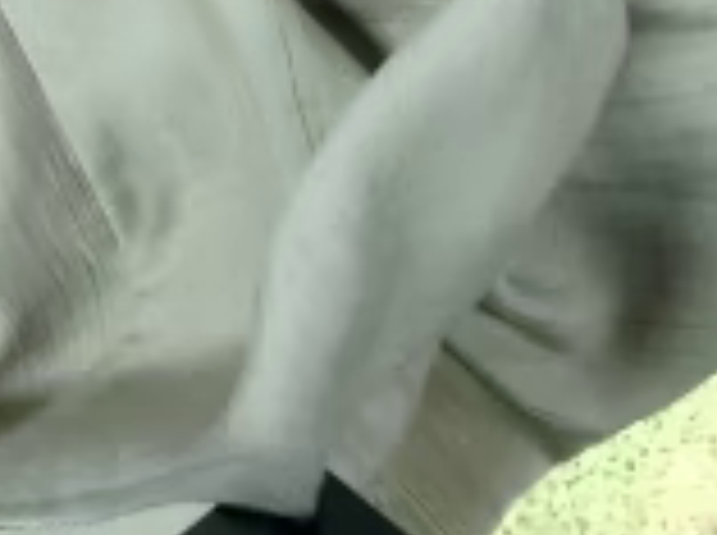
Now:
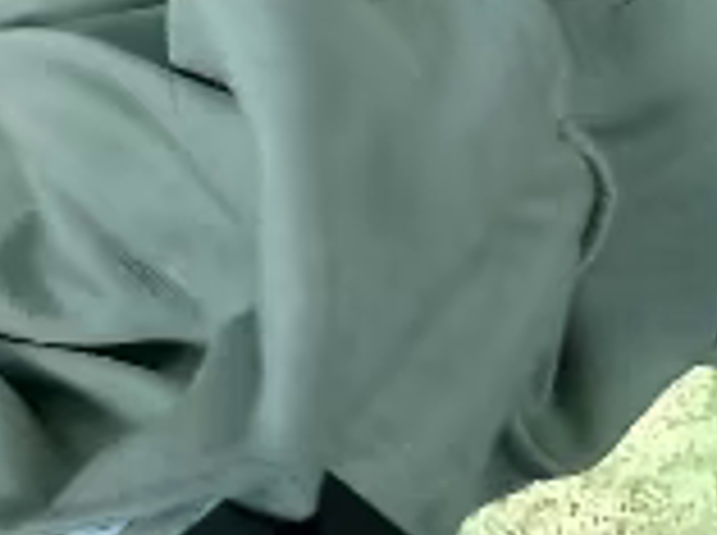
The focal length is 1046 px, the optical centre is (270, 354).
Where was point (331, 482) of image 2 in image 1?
on the gripper
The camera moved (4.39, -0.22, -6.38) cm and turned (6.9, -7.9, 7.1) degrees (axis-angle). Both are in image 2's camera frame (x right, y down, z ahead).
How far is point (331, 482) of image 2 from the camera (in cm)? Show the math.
Same point in image 1: it moves with the camera, so can't triangulate
Estimated depth: about 15.5 cm
